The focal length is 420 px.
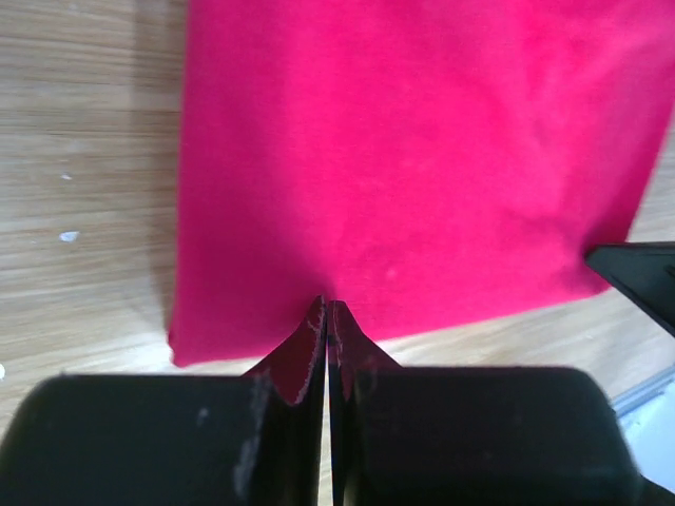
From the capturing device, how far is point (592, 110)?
198mm

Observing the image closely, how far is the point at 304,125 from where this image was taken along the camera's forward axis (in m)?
0.133

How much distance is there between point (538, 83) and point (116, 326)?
0.625 feet

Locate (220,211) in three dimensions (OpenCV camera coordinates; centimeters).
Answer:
(-3.8, -1.4, 13.4)

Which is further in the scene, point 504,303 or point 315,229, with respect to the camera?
point 504,303

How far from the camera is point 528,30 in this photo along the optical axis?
15.8 centimetres

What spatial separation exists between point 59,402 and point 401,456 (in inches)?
1.06

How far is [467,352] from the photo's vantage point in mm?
276

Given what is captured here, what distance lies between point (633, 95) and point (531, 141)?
0.073m

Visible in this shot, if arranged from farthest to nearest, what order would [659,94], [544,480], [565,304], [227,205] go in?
[565,304] → [659,94] → [227,205] → [544,480]

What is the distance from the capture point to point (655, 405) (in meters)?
0.683

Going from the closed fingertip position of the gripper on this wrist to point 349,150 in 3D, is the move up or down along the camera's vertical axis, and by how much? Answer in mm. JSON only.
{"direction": "up", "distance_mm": 55}

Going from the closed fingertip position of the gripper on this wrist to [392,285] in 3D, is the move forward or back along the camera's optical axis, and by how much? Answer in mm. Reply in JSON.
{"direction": "forward", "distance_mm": 35}

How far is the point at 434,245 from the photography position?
185 mm

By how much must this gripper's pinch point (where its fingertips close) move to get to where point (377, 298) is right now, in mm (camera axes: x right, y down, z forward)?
(20, 1, 34)

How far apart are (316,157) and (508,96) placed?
0.087 meters

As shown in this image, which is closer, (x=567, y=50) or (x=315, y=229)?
(x=315, y=229)

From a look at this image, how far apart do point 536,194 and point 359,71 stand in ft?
0.378

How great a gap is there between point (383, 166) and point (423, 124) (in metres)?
0.022

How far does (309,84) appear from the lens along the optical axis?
0.128m

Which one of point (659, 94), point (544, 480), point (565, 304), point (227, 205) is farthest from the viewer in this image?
point (565, 304)

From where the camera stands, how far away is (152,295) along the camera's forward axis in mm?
141

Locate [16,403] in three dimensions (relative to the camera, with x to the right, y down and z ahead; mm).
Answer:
(-108, 49, 137)

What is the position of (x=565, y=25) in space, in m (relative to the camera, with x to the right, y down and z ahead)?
(0.093, -0.094, 0.167)

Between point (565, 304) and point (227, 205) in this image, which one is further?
point (565, 304)

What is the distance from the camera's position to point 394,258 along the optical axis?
7.01 inches

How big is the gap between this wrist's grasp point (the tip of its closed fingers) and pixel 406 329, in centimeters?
6.7
